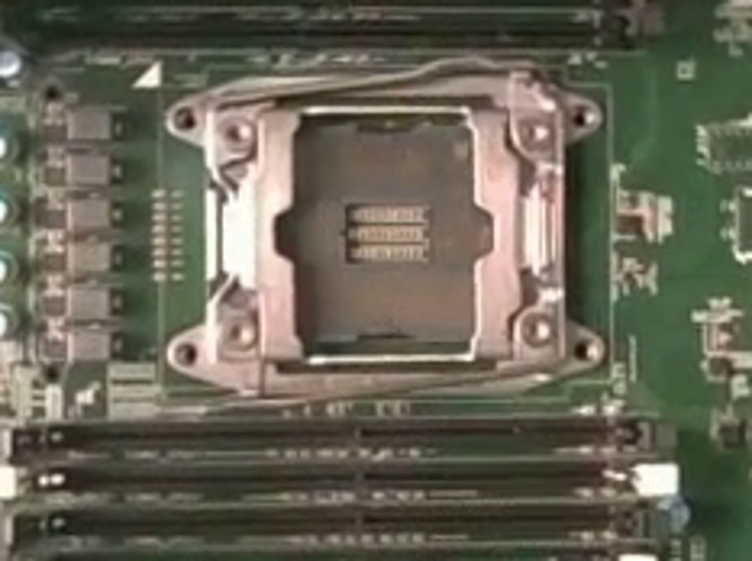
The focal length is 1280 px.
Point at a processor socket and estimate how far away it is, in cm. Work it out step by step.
Position in the image: (385, 204)
Edge pixels: (211, 233), (563, 233)
Apparent span = 563 − 211 = 352 px
True span ≈ 8.4 cm
Depth = focal length × true span ÷ apparent span = 1280 × 8.4 ÷ 352 = 30.5 cm
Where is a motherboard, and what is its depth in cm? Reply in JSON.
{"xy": [301, 259], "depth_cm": 30.5}
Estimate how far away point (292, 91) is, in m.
0.30
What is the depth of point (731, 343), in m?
0.31
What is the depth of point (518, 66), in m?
0.30
